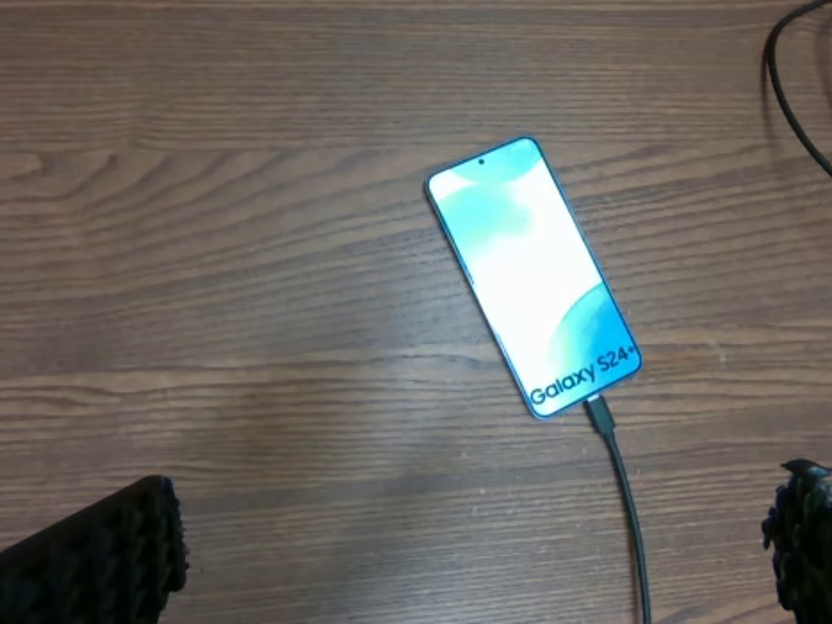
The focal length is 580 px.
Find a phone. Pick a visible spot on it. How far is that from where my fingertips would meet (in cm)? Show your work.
Where the fingertips would meet: at (455, 509), depth: about 9.5 cm
Phone: at (528, 264), depth: about 34.2 cm
Ahead = object depth - fingertip depth = 34.2 - 9.5 = 24.7 cm
Right of the fingertips: about 4.1 cm
Down from the fingertips: about -5.7 cm
Total distance = sqrt(ahead^2 + right^2 + down^2) = sqrt(24.7^2 + 4.1^2 + (-5.7)^2) = 25.7 cm
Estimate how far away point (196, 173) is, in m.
0.331
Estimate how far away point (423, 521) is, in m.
0.325
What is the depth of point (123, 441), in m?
0.308
